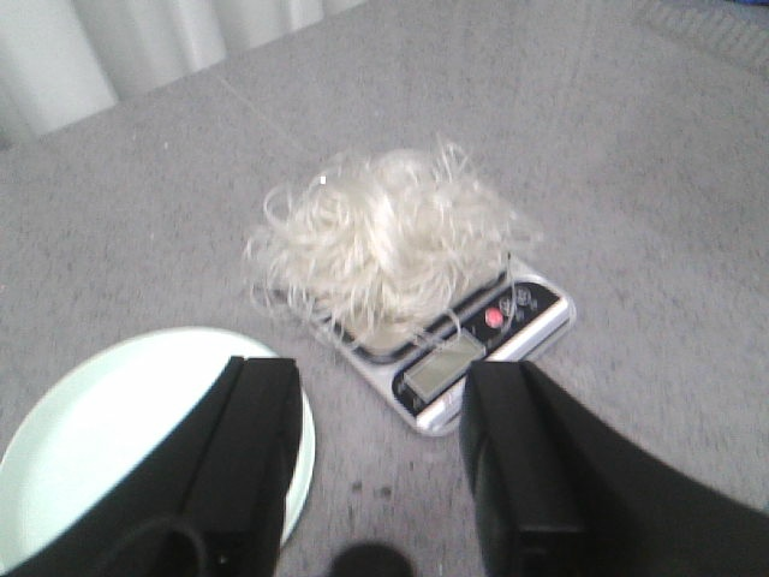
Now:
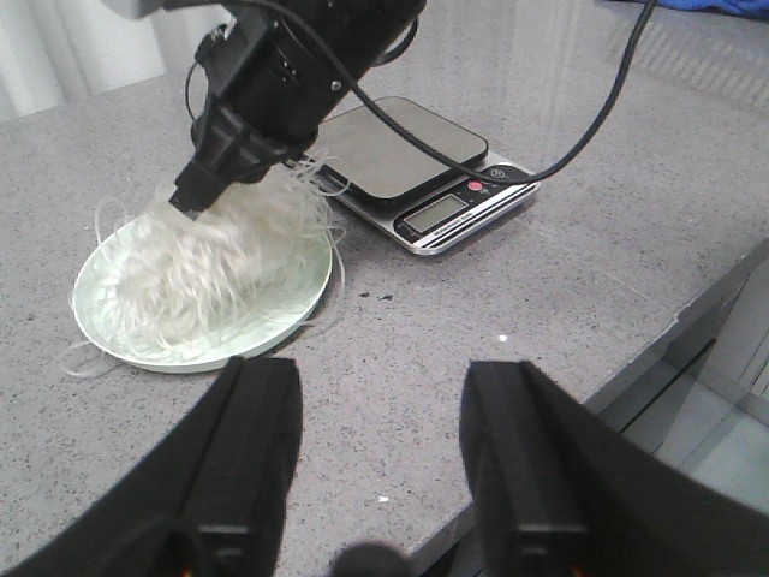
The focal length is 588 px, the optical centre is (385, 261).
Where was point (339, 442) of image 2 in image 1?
out of view
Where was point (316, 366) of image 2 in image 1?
out of view
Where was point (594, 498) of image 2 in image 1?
on the gripper
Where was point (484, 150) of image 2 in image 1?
[506, 265]
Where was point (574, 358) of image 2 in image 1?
out of view
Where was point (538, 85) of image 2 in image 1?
[568, 128]
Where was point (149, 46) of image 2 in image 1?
[96, 75]
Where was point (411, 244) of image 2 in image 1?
[414, 420]
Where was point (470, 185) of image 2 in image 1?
[488, 316]
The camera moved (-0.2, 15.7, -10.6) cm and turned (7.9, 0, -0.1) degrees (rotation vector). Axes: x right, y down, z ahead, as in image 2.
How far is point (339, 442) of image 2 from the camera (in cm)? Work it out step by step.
Same point in image 1: out of view, so can't triangulate
Estimated depth ≈ 34.5 cm
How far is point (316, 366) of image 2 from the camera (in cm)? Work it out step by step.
Same point in image 1: out of view, so can't triangulate
Estimated depth ≈ 38.7 cm
